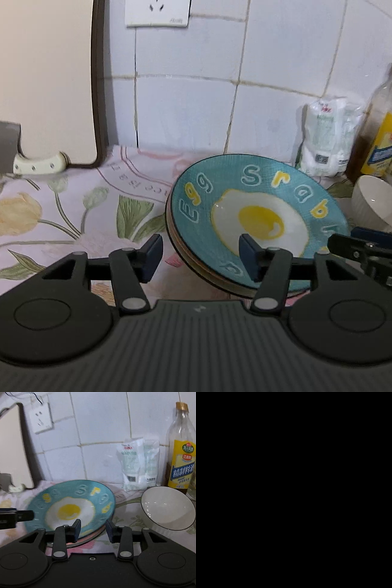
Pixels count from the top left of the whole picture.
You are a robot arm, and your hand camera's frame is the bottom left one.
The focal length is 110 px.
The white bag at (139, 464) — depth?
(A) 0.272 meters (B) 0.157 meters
A
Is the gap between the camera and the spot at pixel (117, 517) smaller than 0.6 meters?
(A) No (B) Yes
B
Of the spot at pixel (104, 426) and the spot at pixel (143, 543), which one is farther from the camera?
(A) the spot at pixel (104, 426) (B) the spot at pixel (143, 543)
A
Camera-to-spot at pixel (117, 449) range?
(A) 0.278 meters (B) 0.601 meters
A
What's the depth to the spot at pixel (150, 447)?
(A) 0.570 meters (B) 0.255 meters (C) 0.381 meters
B
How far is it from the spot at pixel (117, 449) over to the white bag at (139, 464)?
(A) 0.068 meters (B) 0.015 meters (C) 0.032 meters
A
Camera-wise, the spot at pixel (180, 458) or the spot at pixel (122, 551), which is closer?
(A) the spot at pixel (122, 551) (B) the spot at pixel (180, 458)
A
